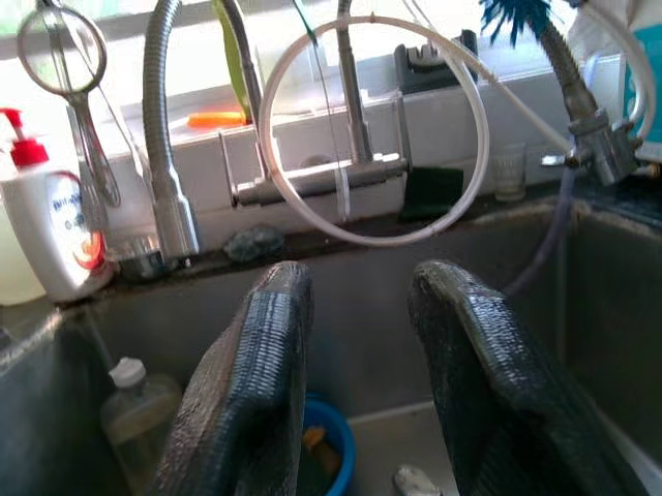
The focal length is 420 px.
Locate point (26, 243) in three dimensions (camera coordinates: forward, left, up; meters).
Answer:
(0.396, 0.297, 0.002)

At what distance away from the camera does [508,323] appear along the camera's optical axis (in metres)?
0.07

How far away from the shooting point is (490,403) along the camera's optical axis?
60 mm

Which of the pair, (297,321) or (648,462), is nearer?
(297,321)

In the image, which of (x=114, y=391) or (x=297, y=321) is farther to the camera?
(x=114, y=391)

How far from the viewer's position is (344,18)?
38.6 centimetres

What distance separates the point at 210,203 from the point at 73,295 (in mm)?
166

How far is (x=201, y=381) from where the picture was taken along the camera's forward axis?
0.200 ft

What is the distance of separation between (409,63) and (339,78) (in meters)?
0.10

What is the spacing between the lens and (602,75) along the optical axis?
0.42m

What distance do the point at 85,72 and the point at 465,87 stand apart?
39.7 cm

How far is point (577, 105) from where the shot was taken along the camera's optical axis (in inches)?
11.45

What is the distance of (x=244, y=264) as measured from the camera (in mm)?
437

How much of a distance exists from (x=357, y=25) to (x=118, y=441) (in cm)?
46.6

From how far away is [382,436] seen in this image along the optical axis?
476 millimetres

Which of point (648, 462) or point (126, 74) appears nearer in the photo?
point (648, 462)

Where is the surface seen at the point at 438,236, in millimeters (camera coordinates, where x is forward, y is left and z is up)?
(445, -113, 11)

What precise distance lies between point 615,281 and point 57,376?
52.3 cm

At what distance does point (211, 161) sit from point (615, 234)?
405mm

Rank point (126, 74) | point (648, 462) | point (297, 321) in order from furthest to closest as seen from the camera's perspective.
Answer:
1. point (126, 74)
2. point (648, 462)
3. point (297, 321)

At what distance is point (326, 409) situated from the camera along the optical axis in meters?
0.46

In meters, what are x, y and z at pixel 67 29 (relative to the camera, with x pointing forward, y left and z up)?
(0.412, 0.267, 0.218)

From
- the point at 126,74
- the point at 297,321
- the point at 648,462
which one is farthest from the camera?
the point at 126,74
